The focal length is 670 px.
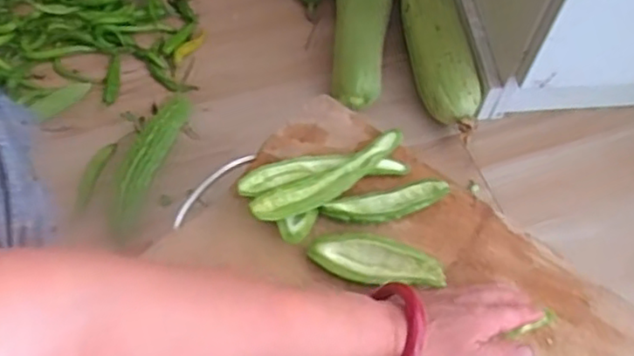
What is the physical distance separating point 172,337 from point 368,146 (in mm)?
319

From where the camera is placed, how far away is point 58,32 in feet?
3.110

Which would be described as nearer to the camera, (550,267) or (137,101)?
(550,267)

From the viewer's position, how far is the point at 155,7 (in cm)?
98.9

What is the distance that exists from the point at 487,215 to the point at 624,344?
148 millimetres

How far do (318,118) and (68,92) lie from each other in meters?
0.426

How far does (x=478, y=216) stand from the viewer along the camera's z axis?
585mm

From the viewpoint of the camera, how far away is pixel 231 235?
57.1 cm

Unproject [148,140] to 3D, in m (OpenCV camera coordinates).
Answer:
(-0.210, -0.048, 0.837)

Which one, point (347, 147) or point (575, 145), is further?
point (575, 145)

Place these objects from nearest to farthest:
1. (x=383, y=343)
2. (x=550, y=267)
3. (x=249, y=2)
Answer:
(x=383, y=343), (x=550, y=267), (x=249, y=2)

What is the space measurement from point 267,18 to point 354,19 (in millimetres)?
141

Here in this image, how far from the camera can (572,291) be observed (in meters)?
0.554

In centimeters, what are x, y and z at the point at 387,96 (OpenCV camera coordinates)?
(9.9, -11.5, 94.4)

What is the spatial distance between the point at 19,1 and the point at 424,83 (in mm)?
594

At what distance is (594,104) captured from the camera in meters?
0.914

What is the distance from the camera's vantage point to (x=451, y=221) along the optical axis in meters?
0.581

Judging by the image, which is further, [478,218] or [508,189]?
[508,189]

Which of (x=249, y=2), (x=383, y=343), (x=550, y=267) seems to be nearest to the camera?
(x=383, y=343)

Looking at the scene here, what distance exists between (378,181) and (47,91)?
0.537 meters

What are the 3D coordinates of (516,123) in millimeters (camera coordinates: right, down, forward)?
(277, -76, 927)

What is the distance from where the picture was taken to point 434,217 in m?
0.583

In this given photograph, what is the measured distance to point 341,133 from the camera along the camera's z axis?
0.624 meters
